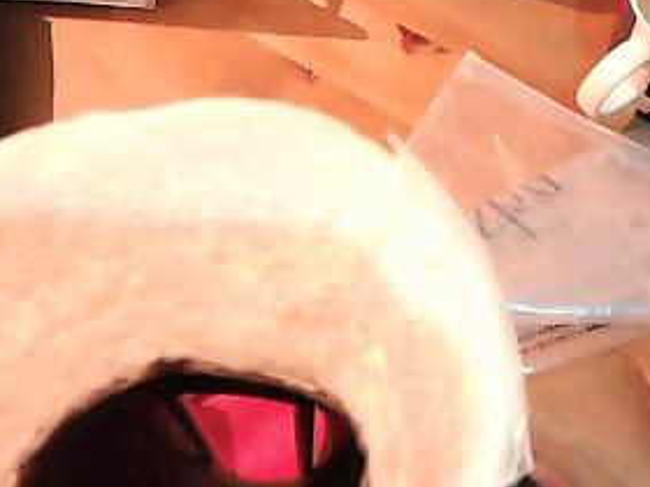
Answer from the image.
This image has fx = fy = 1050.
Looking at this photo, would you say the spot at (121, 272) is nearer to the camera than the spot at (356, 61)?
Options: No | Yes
Yes
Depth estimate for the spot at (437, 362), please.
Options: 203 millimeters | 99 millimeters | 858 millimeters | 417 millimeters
99 millimeters
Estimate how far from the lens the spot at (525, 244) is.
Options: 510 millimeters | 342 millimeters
510 millimeters
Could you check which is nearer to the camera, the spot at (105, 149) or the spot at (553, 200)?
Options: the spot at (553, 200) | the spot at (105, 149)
the spot at (105, 149)
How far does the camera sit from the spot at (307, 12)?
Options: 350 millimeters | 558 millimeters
558 millimeters
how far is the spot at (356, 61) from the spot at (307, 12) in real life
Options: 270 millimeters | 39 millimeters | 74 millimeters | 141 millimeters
39 millimeters
